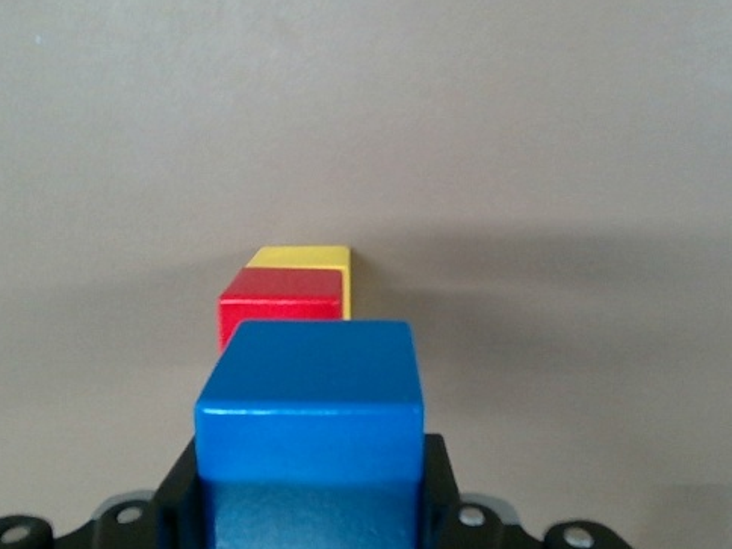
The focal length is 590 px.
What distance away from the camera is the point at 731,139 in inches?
12.23

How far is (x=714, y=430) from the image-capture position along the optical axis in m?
0.355

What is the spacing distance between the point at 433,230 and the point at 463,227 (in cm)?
1.7

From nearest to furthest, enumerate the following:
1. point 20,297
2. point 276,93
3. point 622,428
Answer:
point 276,93 < point 20,297 < point 622,428

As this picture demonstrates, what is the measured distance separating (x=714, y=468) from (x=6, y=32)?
475 millimetres

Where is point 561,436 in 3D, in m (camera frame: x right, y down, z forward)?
(0.118, 0.097, 0.356)

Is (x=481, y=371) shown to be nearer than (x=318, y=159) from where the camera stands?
No

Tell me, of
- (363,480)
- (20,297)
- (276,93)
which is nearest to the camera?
(363,480)

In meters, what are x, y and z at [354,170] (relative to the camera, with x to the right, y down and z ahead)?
(-0.006, -0.057, 0.315)

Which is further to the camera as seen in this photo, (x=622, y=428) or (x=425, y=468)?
(x=622, y=428)

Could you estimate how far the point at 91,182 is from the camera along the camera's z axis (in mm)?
317

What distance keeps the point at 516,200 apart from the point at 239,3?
178 millimetres

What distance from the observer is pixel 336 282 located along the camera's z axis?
10.03 inches

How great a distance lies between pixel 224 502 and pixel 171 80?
0.790ft

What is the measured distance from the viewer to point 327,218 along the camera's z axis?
322 mm

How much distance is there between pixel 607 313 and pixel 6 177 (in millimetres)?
345

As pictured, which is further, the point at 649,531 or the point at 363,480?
the point at 649,531

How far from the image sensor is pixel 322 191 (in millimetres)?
318

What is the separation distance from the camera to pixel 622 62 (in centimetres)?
30.0

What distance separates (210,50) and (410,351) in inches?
8.69

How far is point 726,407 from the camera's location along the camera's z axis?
35.1cm

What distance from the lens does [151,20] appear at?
29.5 cm

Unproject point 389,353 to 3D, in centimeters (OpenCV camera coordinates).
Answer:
(0.6, 2.0, 15.1)
